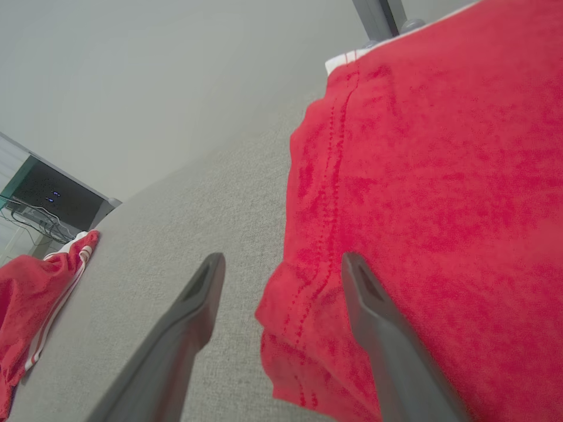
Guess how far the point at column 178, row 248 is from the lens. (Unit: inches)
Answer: Approx. 9.3 in.
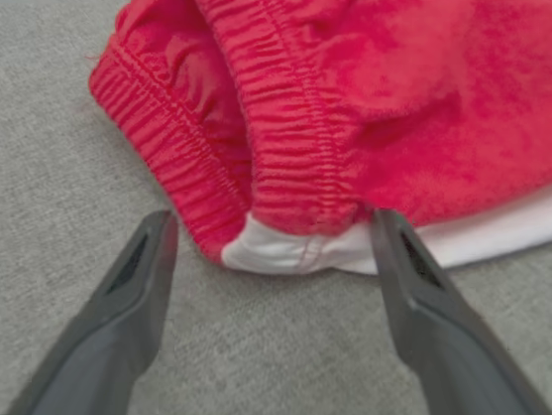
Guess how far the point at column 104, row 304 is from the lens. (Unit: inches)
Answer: Approx. 3.2 in.
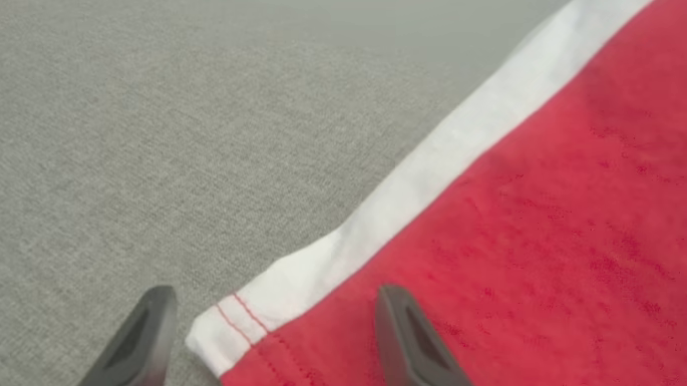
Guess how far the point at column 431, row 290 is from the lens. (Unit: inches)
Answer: Approx. 4.4 in.
